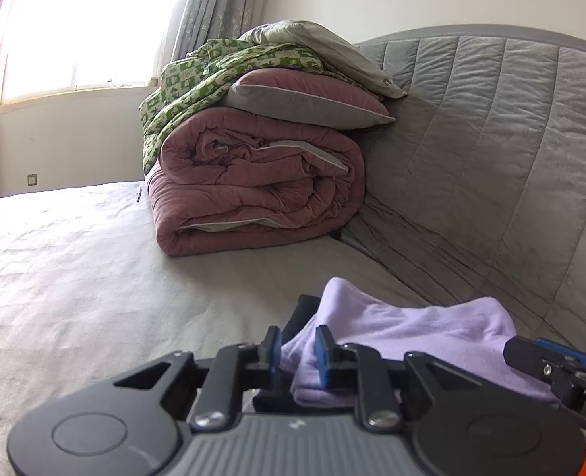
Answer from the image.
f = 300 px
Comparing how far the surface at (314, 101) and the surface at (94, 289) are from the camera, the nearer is the surface at (94, 289).
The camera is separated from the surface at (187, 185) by sixty centimetres.
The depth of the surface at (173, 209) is fifty-seven centimetres.
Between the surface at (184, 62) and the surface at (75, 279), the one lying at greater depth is the surface at (184, 62).
